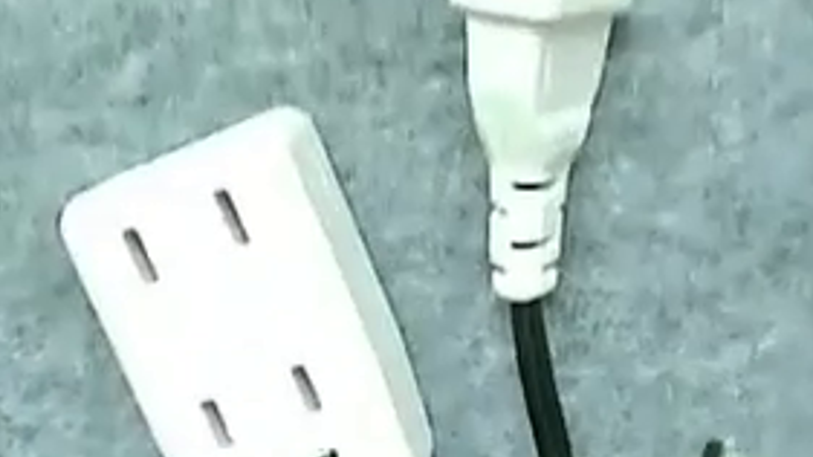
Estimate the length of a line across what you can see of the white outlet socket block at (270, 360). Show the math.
Physical size ≈ 3.2 cm
Edges: (146, 413), (388, 311)
Size in pixels = √((388 − 146)² + (413 − 311)²) = 263 px
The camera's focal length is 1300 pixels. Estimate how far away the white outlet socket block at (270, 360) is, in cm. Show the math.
Distance = focal length × physical size / size in pixels = 1300 × 3.2 / 263 = 15.8 cm
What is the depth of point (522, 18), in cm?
15.2
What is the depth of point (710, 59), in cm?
16.5
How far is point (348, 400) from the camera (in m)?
0.153
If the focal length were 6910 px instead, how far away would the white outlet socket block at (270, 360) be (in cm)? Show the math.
Distance = focal length × physical size / size in pixels = 6910 × 3.2 / 263 = 84.1 cm
